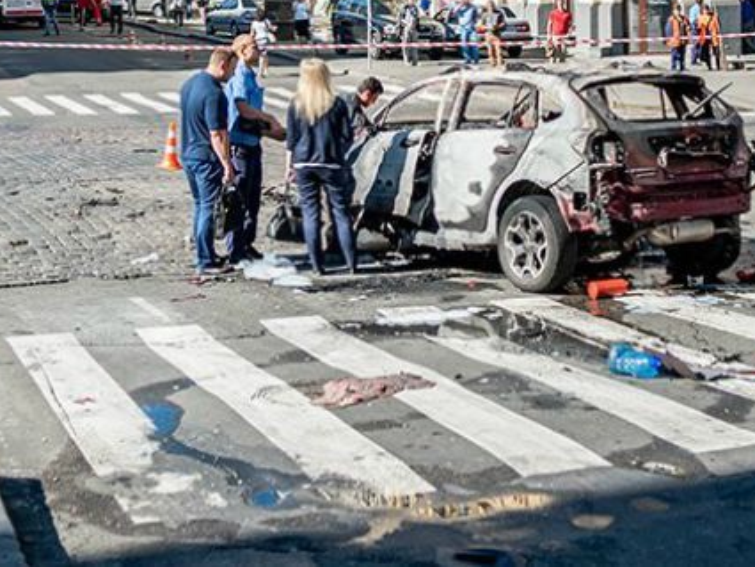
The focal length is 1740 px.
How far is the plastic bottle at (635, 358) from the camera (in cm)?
971.1
